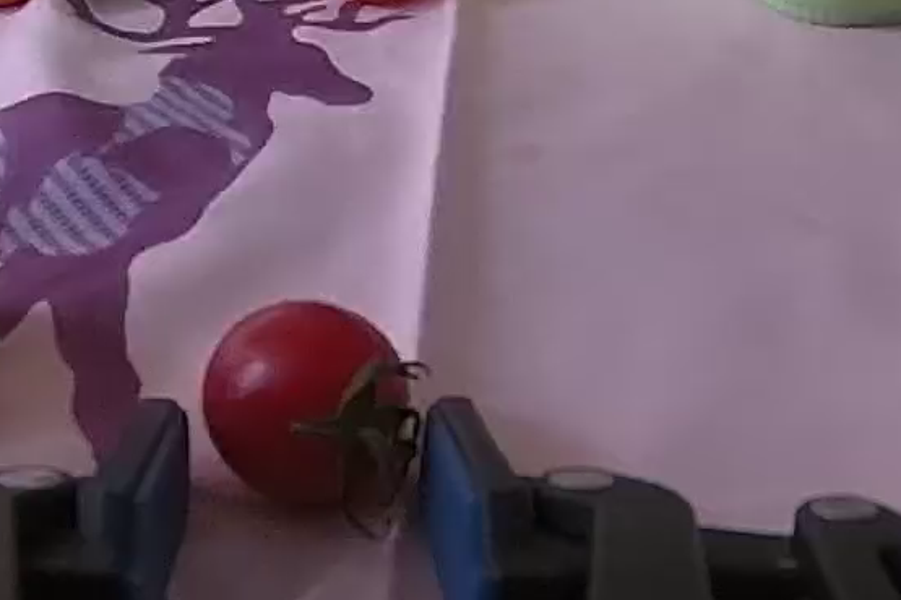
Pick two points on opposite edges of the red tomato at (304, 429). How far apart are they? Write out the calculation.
True span ≈ 2.5 cm
Edges: (292, 506), (326, 303)
Span in pixels = √((326 − 292)² + (506 − 303)²) = 206 px
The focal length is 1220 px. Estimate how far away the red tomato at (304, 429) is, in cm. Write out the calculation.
Distance from the camera = focal length × true span / span in pixels = 1220 × 2.5 / 206 = 14.8 cm
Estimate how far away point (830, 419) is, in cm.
17.0
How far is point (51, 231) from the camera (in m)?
0.225
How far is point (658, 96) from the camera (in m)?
0.260
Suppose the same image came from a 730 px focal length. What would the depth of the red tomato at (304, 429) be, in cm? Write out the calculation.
Distance from the camera = focal length × true span / span in pixels = 730 × 2.5 / 206 = 8.9 cm
